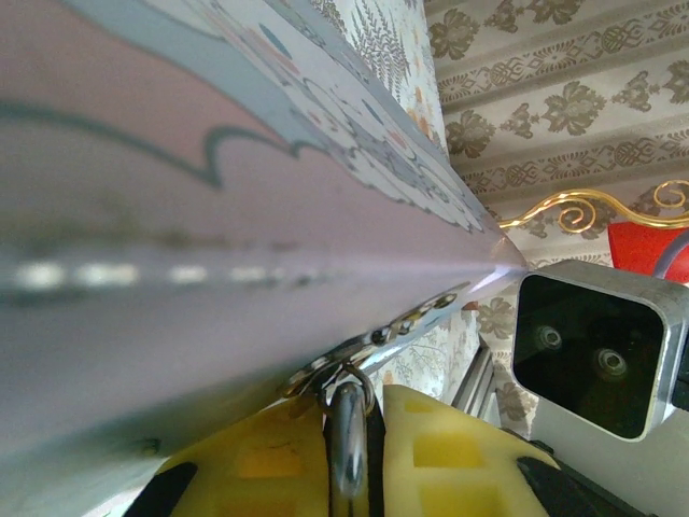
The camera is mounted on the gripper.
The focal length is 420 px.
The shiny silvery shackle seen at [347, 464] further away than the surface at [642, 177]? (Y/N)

N

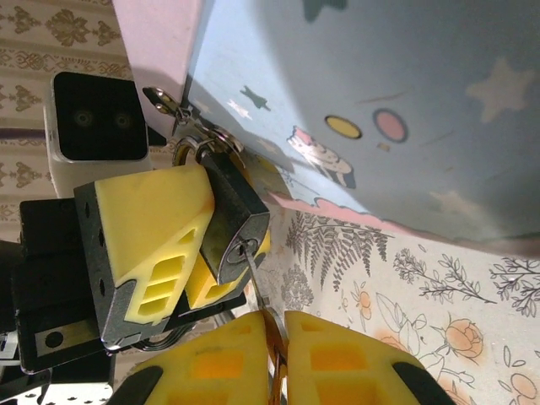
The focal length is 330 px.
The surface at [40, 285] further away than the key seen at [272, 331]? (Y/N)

Y

